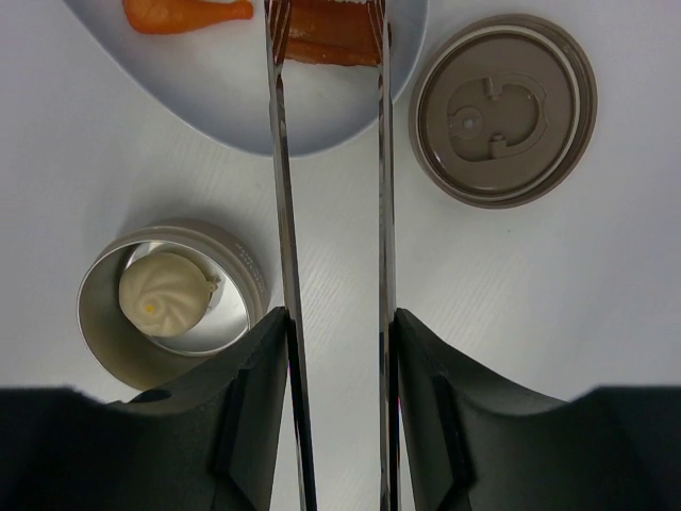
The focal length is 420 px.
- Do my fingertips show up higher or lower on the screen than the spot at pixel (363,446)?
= higher
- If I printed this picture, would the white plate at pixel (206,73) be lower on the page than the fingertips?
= no
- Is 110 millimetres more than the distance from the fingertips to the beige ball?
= no
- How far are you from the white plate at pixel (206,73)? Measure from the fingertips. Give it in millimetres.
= 191
